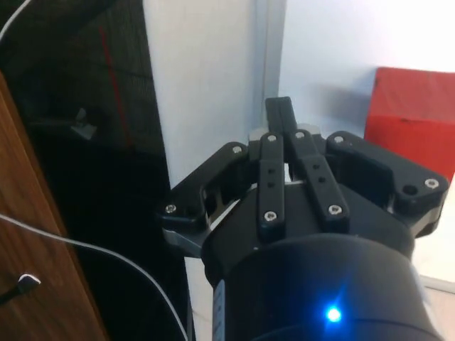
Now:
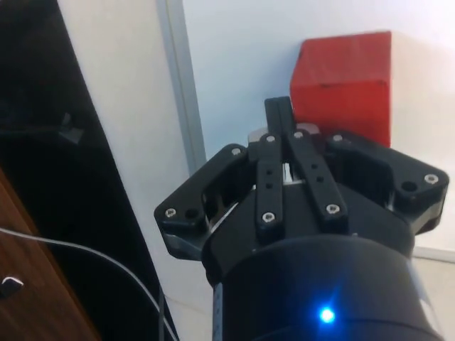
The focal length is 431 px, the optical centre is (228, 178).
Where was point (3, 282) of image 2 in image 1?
[20, 279]
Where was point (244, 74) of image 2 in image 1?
[329, 102]
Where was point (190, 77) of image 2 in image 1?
hidden
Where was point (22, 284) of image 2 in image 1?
[39, 282]
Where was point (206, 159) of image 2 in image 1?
hidden
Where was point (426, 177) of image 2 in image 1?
moved
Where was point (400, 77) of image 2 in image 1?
out of view
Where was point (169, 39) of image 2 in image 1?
[258, 62]
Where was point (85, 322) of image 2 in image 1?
[98, 324]
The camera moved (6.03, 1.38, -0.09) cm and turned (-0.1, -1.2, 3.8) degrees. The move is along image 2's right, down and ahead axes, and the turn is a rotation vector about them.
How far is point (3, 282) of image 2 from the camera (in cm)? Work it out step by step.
Match in image 1: (20, 279)
Lens distortion: small
Corrected for the turn = (20, 279) rotated by (0.1, 1.2, -3.8) degrees = (38, 290)
Parallax in x = 38 - 3 = 35 px
Pixels from centre = 38 - 228 = -190 px
Depth = (focal length * move right - pixels from centre * move ahead) / parallax = (431 * 6.03 - (-190) * (-0.09)) / 35 = (2598.93 - 17.1) / 35 = 2581.83 / 35 = 73.8 cm
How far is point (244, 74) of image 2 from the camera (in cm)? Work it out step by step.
Match in image 1: (329, 102)
Lens distortion: small
Corrected for the turn = (329, 102) rotated by (0.1, 1.2, -3.8) degrees = (333, 94)
Parallax in x = 333 - 244 = 89 px
Pixels from centre = 333 - 228 = 105 px
Depth = (focal length * move right - pixels from centre * move ahead) / parallax = (431 * 6.03 - 105 * (-0.09)) / 89 = (2598.93 - (-9.45)) / 89 = 2608.38 / 89 = 29.3 cm
